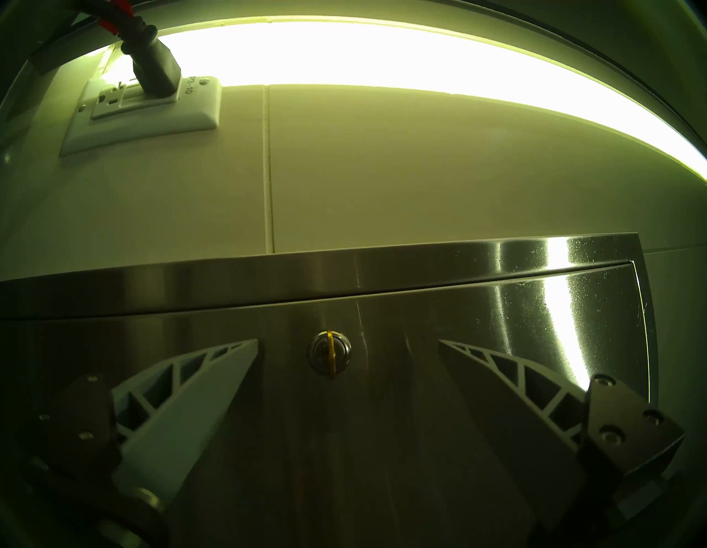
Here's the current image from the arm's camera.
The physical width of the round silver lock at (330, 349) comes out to 0.02 meters.
